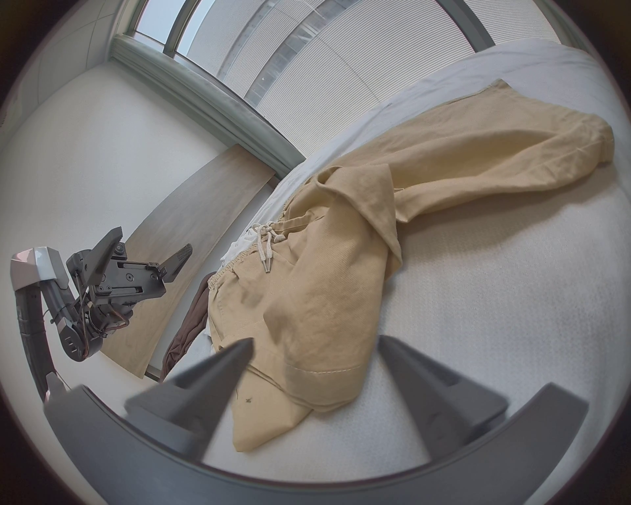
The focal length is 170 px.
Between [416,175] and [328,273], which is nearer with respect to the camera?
[328,273]

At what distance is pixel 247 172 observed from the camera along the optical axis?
3.630 feet

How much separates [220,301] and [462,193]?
1.051 ft

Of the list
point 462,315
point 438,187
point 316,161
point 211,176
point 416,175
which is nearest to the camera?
point 462,315

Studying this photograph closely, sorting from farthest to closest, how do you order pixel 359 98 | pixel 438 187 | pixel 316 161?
pixel 359 98
pixel 316 161
pixel 438 187

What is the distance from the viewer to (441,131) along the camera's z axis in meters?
0.136

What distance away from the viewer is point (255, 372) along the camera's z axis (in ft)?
0.440

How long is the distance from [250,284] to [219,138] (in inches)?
55.12

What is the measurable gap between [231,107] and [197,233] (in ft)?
2.832

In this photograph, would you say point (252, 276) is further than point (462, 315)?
Yes

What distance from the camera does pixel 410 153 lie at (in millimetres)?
116

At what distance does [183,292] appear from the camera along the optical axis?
678 millimetres

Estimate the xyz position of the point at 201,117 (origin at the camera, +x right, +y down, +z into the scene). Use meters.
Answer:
(-0.854, -1.027, 0.920)

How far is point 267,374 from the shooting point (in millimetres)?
122

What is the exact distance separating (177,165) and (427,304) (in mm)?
1334

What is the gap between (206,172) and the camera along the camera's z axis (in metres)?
0.917

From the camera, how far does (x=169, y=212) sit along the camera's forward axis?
72.7 centimetres

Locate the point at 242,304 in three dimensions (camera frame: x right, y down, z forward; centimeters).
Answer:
(-11.1, 7.9, 24.3)

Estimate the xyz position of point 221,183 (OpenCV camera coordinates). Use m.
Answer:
(-0.597, -0.445, 0.960)

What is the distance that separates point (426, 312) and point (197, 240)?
0.988 meters

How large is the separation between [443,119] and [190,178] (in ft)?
3.913

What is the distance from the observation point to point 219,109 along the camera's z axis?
849 millimetres
